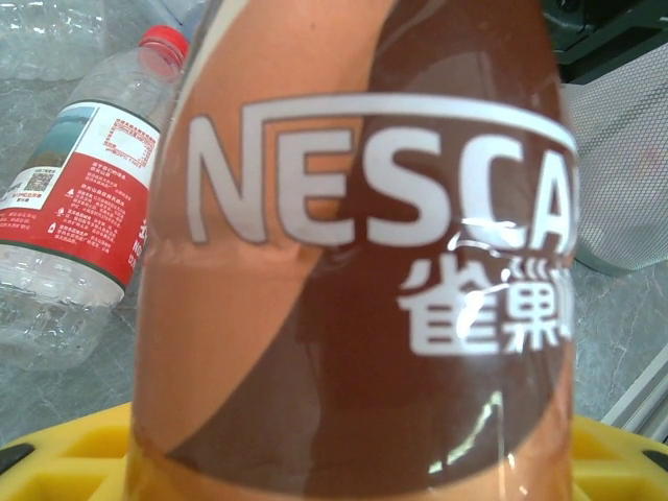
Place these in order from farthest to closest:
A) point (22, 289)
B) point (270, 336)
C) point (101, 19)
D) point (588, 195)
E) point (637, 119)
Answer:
1. point (588, 195)
2. point (637, 119)
3. point (101, 19)
4. point (22, 289)
5. point (270, 336)

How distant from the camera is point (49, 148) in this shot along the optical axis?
0.647 feet

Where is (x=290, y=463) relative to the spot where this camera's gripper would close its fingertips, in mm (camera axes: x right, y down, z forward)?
(-6, -10, -47)

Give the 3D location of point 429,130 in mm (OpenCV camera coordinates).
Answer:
(13, -15, 52)

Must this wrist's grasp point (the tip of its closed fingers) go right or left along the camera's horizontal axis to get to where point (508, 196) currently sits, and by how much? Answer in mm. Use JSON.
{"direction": "right", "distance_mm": 23}

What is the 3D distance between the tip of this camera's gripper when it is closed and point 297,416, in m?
0.05

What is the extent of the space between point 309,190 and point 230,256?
0.01m

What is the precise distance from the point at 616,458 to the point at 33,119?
32.5 cm

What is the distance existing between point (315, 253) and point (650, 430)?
456 millimetres

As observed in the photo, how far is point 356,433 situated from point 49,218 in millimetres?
185

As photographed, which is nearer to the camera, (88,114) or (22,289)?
(22,289)

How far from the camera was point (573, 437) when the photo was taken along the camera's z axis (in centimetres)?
6.5

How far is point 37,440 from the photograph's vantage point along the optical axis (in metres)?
0.06

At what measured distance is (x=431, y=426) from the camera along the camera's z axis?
4.7 cm

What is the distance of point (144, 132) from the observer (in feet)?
0.72

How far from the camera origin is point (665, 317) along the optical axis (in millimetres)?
456

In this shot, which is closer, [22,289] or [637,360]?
[22,289]

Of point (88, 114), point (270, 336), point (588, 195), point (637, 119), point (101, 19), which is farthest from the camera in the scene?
point (588, 195)

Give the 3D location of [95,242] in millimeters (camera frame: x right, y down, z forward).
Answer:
(-106, -4, 184)

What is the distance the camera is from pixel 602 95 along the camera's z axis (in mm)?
354

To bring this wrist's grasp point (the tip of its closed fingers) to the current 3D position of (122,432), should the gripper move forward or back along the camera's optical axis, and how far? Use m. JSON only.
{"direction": "back", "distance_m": 0.028}

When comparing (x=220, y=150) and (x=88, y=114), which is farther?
(x=88, y=114)

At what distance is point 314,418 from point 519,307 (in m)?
0.03

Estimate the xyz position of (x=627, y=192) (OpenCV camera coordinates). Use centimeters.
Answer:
(26.7, -5.3, 36.4)

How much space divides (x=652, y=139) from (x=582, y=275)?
0.15m

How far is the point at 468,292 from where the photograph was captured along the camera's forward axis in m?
0.05

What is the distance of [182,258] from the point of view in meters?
0.06
